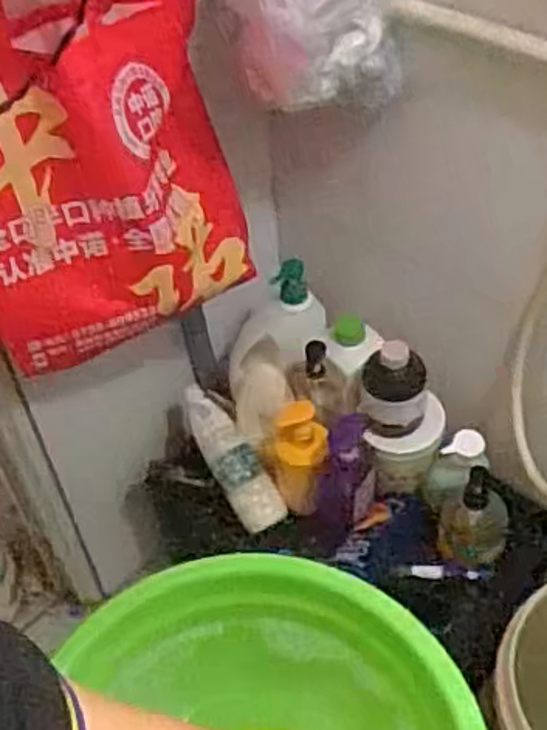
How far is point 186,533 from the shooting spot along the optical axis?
1.311 m

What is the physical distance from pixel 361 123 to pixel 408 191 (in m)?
0.120

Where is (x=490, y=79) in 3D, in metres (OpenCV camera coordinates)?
(0.217, -0.286, 0.891)

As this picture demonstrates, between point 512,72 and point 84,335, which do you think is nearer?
point 512,72

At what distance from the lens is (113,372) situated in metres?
1.275

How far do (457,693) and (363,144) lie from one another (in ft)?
2.032

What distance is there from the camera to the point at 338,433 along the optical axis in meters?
1.152

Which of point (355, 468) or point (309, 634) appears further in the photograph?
point (355, 468)

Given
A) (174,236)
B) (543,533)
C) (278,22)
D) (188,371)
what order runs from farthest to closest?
(188,371)
(543,533)
(174,236)
(278,22)

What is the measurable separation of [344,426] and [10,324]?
1.486ft

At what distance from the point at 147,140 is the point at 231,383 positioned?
1.523 ft

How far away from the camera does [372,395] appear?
1.131m

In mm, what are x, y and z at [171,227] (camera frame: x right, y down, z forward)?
(-110, -148, 928)

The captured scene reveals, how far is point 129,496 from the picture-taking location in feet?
4.324

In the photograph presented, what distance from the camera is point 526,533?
3.701 ft

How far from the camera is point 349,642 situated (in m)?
0.821

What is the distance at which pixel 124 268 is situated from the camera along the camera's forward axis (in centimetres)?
93.3

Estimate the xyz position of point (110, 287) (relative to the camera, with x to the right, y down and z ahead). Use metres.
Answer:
(-0.177, -0.084, 0.937)

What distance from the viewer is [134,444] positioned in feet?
4.232

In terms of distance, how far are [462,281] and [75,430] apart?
0.603 metres

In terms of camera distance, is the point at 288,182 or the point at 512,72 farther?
the point at 288,182

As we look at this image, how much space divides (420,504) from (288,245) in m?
0.399

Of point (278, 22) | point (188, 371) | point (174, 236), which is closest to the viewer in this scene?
point (278, 22)
